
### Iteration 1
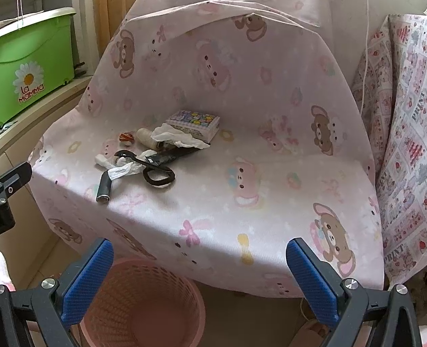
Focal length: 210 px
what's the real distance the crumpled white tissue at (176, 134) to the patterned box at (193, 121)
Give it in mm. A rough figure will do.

approx. 41 millimetres

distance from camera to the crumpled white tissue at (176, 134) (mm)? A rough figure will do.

approx. 284 millimetres

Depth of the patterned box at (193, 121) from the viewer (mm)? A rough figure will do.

approx. 310 millimetres


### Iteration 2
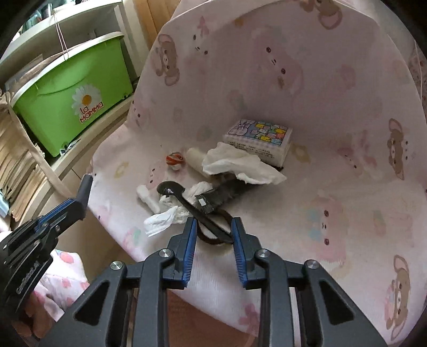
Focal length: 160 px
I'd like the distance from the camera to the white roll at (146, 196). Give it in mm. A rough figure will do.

approx. 179 millimetres

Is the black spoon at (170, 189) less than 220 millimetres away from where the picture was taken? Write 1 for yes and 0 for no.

1

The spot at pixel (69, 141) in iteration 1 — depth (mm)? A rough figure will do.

approx. 316 millimetres

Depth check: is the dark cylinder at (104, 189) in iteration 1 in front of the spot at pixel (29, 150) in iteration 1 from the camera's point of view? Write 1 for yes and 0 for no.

1


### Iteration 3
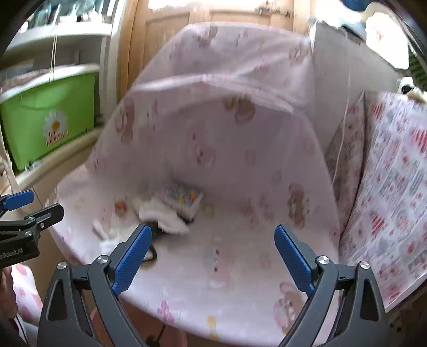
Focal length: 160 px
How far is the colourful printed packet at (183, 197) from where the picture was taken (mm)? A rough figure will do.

approx. 274 millimetres

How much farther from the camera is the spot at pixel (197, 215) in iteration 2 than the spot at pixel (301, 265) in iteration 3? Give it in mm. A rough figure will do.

75 millimetres

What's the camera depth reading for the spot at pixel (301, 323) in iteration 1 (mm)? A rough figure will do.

approx. 447 millimetres


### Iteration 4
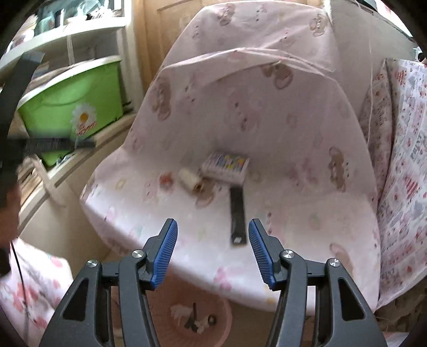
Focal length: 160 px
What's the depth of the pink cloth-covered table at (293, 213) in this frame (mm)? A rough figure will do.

approx. 225 millimetres

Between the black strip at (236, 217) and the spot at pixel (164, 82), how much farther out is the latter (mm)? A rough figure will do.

approx. 66 millimetres

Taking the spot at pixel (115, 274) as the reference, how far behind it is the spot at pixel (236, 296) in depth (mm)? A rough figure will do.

approx. 93 millimetres

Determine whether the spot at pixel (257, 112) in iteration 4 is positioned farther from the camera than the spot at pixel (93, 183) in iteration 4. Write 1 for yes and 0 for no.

0

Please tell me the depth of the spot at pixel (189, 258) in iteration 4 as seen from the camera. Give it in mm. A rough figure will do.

approx. 185 millimetres

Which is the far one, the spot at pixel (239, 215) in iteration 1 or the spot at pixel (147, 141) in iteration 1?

the spot at pixel (147, 141) in iteration 1

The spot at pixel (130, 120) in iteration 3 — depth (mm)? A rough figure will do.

approx. 303 millimetres

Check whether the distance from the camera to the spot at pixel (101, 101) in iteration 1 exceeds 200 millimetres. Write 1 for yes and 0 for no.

1

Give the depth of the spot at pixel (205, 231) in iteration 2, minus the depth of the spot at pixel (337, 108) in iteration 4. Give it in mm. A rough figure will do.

-63 millimetres

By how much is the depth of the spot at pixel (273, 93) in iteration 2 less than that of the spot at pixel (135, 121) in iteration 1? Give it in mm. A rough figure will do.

192 millimetres

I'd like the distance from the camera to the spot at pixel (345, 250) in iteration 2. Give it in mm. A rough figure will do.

approx. 100 millimetres

